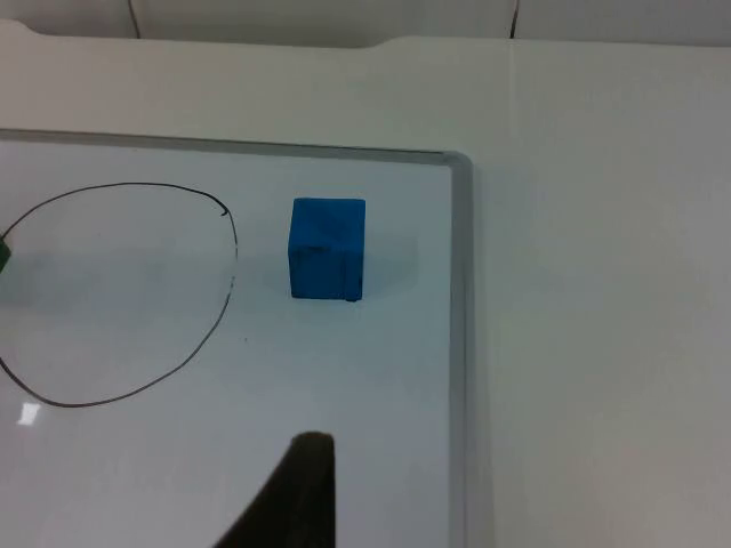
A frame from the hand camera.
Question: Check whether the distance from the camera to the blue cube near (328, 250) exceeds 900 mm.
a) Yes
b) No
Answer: b

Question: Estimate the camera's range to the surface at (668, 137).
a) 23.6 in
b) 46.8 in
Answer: a

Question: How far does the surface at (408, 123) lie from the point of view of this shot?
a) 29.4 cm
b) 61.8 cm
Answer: b

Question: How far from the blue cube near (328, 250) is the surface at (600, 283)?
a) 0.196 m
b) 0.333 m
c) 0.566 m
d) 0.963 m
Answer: a

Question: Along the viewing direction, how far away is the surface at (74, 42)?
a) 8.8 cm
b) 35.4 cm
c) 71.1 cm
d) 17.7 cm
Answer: c

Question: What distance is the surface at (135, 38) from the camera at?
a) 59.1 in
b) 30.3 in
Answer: b

